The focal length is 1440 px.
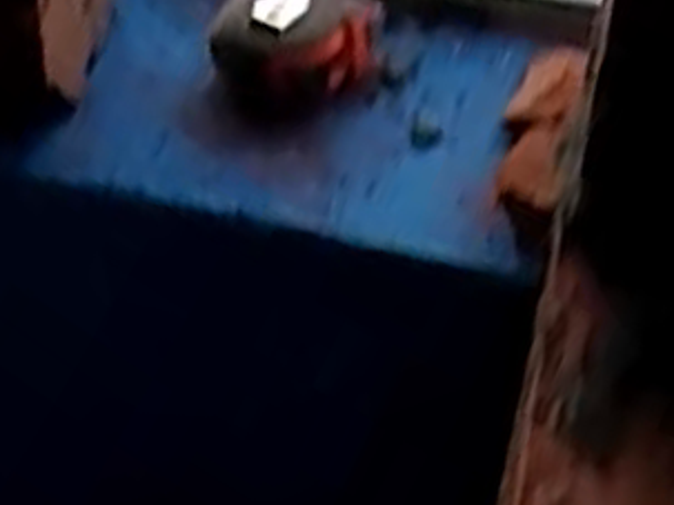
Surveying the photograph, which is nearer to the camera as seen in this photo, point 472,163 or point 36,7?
point 36,7

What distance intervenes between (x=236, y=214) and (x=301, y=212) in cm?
3.0

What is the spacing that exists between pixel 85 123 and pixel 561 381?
0.376m

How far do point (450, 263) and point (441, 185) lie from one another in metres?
0.045

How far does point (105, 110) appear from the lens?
2.272 feet

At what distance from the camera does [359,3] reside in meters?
0.685

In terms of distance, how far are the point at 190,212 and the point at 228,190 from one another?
0.068 feet

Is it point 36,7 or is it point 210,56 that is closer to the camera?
point 36,7

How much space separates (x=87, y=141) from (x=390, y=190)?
0.481ft

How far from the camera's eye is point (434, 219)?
0.660 metres

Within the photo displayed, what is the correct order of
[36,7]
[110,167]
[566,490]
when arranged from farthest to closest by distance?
[110,167]
[36,7]
[566,490]

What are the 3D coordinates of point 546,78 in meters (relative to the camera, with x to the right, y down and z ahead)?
(0.103, -0.085, 0.709)

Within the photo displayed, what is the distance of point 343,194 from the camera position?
664mm

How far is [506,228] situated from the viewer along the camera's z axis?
2.111 feet

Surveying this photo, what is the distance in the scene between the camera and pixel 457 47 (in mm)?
738

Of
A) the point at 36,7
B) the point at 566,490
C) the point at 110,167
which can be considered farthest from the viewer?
the point at 110,167

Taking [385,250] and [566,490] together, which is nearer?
[566,490]

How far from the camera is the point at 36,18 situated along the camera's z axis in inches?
23.95

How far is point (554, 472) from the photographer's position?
355 millimetres

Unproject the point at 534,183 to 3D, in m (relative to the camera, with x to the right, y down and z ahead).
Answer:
(0.089, -0.031, 0.653)

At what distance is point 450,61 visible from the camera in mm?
736

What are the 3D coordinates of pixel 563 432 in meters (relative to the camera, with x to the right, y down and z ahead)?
(0.057, 0.045, 0.364)
